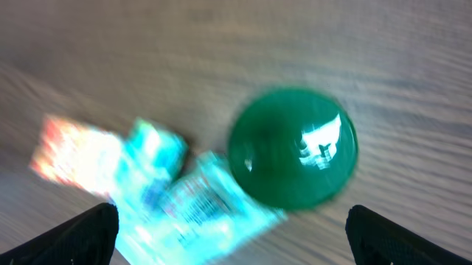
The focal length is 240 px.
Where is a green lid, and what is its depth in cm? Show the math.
Location: (292, 148)
Opposite edges: (228, 149), (357, 149)
Span in pixels = 357 - 228 = 129 px
Physical span ≈ 6.2 cm
Distance = focal length × physical span / span in pixels = 240 × 6.2 / 129 = 11.5 cm
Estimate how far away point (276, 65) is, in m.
0.207
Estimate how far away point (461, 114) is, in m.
0.183
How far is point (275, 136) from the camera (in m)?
0.119
